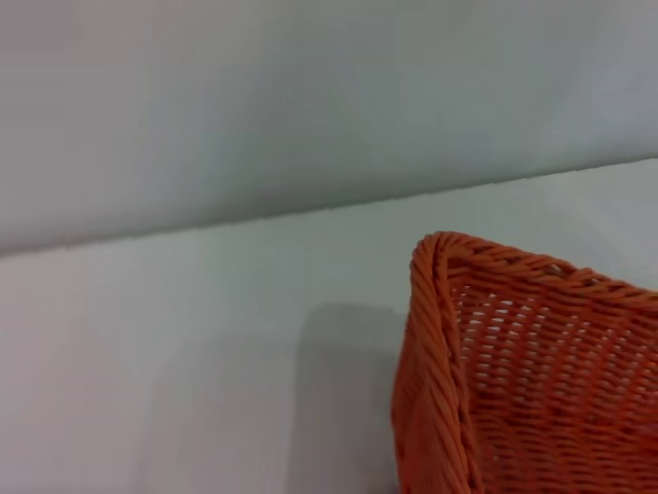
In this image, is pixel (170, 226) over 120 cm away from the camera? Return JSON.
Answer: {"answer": false}
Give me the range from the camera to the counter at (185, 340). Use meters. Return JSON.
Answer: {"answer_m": 0.387}
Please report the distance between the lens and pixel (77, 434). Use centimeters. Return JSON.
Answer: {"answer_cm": 34.3}
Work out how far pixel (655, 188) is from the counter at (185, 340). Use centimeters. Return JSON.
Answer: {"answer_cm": 45.3}
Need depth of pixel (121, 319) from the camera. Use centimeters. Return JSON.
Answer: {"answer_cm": 39.5}
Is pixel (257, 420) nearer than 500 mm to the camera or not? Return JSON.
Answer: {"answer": true}
